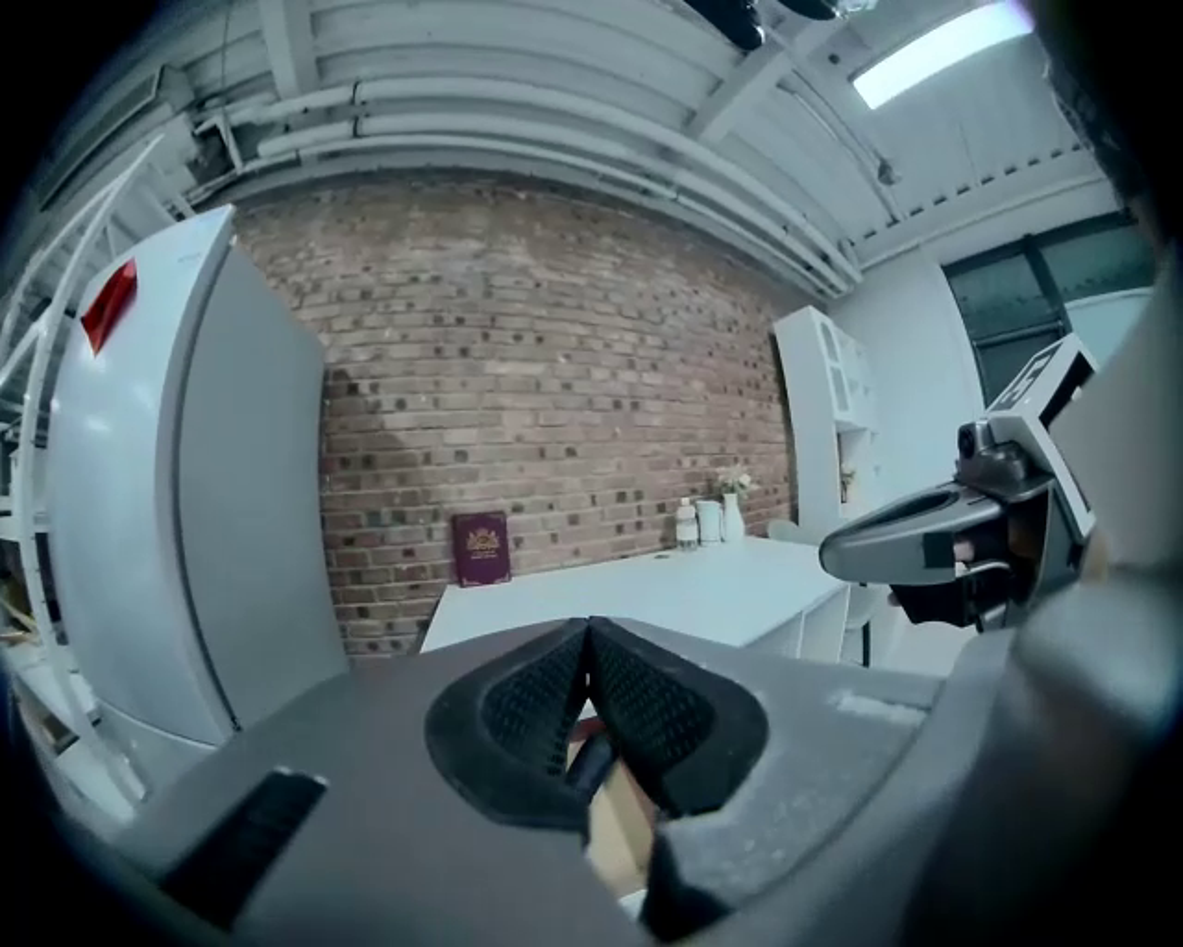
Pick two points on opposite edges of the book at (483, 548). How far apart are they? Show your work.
Actual size ≈ 16.2 cm
Edge pixels: (453, 551), (507, 546)
Apparent size = √((507 - 453)² + (551 - 546)²) = 54 px
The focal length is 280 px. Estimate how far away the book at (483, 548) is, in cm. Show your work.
Distance from the camera = focal length × actual size / apparent size = 280 × 16.2 / 54 = 84.0 cm
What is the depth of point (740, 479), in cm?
105.0
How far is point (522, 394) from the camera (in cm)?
91.3
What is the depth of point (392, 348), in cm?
75.5
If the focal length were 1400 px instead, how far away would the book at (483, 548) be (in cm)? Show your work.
Distance from the camera = focal length × actual size / apparent size = 1400 × 16.2 / 54 = 420.0 cm
